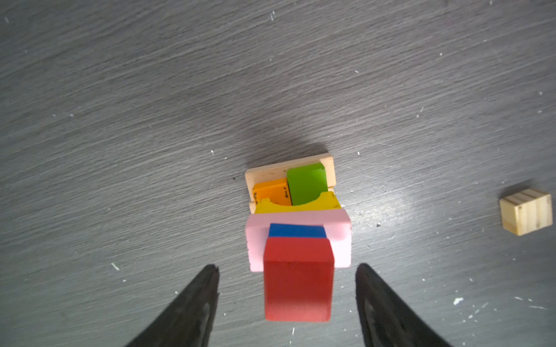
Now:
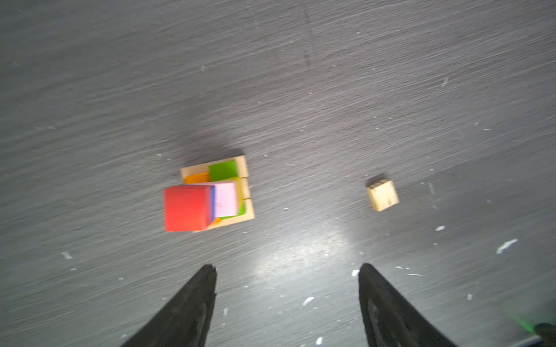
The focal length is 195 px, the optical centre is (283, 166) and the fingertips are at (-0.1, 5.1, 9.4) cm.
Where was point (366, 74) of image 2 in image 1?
[544, 17]
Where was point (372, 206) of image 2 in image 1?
[502, 224]
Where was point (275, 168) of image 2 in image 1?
[370, 171]
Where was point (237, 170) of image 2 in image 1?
[325, 179]
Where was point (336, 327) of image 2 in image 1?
out of view
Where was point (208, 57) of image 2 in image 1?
out of view
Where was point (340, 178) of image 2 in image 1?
[463, 185]
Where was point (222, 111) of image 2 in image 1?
[300, 88]
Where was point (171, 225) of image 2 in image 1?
[280, 317]
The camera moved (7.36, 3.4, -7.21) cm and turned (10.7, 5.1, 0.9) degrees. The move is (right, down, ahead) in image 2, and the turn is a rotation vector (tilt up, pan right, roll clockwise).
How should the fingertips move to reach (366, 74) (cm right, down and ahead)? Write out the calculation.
Same point in image 1: (544, 17)
Lens distortion: small
Without the rotation = (544, 17) rotated by (-10.7, -5.1, -0.9) degrees = (476, 76)
Disparity in x = 476 - 366 = 110 px
Pixels from centre = 476 - 283 = 193 px
Depth = (focal length * move right - pixels from centre * move ahead) / disparity = (195 * 7.36 - 193 * (-7.21)) / 110 = (1435.2 - (-1391.53)) / 110 = 2826.73 / 110 = 25.7 cm
Right of the camera: about 10.8 cm
Down from the camera: about -11.4 cm
From the fingertips = (right, down, depth) - fingertips = (10.8, -11.4, 25.7) - (-0.1, 5.1, 9.4) = (10.9, -16.5, 16.3) cm
Would closing now pinch that exact spot? no
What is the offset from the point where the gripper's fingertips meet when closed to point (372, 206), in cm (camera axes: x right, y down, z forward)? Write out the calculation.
Same point in image 1: (502, 224)
Lens distortion: small
Without the rotation = (502, 224) rotated by (-10.7, -5.1, -0.9) degrees = (481, 255)
Disparity in x = 481 - 372 = 109 px
Pixels from centre = 481 - 283 = 198 px
Depth = (focal length * move right - pixels from centre * move ahead) / disparity = (195 * 7.36 - 198 * (-7.21)) / 109 = (1435.2 - (-1427.58)) / 109 = 2862.78 / 109 = 26.3 cm
Right of the camera: about 11.9 cm
Down from the camera: about 5.0 cm
From the fingertips = (right, down, depth) - fingertips = (11.9, 5.0, 26.3) - (-0.1, 5.1, 9.4) = (12.0, -0.1, 16.9) cm
Would closing now pinch that exact spot? no
